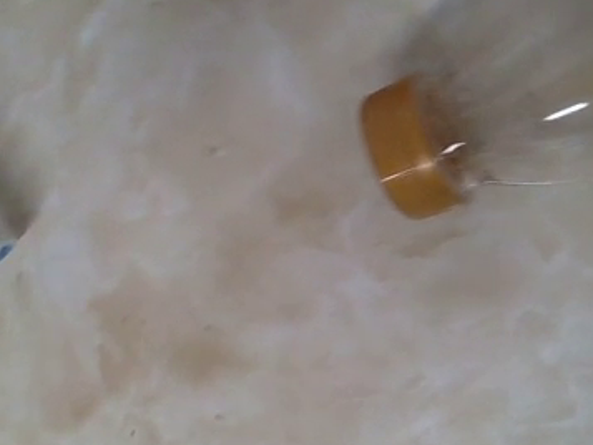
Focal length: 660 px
What is the distance between the camera and point (281, 249)? About 23.1 cm.
What is the distance between the camera and point (110, 273)? About 25.5 cm.
What is the distance between the camera and point (406, 168)? About 17.4 cm.
